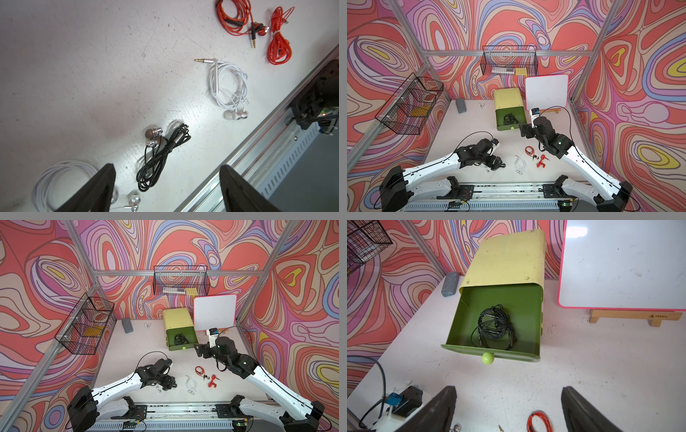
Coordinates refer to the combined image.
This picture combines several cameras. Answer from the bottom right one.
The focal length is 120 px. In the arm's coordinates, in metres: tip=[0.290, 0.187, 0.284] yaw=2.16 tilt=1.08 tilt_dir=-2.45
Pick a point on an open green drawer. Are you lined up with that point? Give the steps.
Open green drawer: pixel (494, 297)
Spot straight below the gripper: (531, 408)
Gap right in the picture: about -0.070 m
Gap up in the picture: about 0.233 m
Picture right, in the arm's axes = (cos(yaw), sin(yaw)) = (cos(2.16), sin(2.16)) = (-0.556, 0.831)
Picture up, in the arm's axes = (-sin(yaw), cos(yaw)) = (-0.831, -0.556)
Move = gap right * picture right + gap up * picture up = -0.070 * (-0.556, 0.831) + 0.233 * (-0.831, -0.556) = (-0.155, -0.188) m
Goal = tip + move = (0.290, 0.187) + (-0.155, -0.188) = (0.135, -0.001) m
Length of the move = sqrt((-0.155)^2 + (-0.188)^2) = 0.244 m
Lined up (within 0.02 m)? 0.244 >= 0.02, so no
